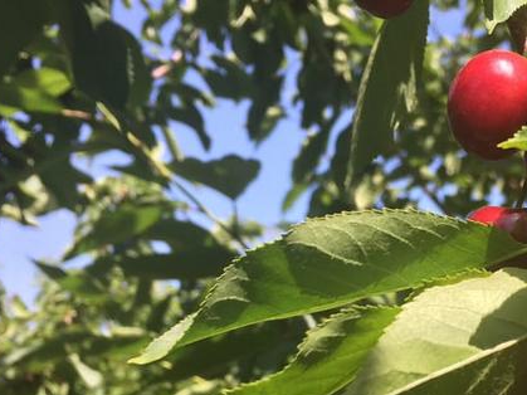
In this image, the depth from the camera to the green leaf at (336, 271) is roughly 26.5 cm.
